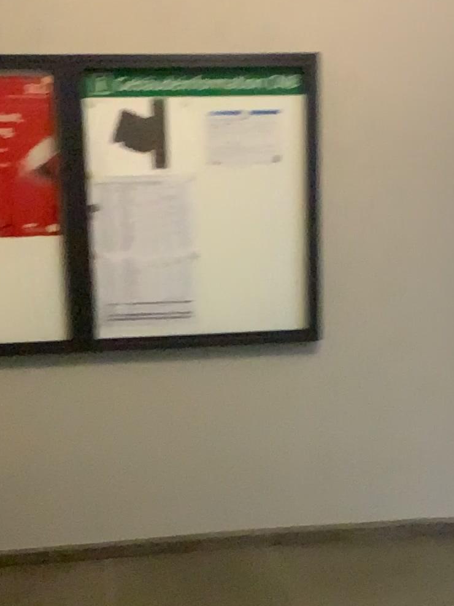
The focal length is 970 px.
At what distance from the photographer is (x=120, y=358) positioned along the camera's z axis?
392 cm

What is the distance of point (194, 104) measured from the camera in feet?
12.6

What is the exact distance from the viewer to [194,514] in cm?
404

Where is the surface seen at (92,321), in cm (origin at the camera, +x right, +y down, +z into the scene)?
(-53, 7, 388)

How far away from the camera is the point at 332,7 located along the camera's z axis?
386 centimetres

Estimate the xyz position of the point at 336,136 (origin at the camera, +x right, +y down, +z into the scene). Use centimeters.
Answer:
(44, -66, 392)

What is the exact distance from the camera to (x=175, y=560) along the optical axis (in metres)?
3.91

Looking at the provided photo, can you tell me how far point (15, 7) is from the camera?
12.2 ft

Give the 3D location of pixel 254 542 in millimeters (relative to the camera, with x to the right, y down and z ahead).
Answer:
(114, 1009, 4062)

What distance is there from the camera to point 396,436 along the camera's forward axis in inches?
162

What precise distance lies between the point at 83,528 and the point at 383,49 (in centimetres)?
227

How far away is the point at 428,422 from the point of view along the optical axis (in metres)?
4.12

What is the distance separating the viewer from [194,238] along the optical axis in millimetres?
3901
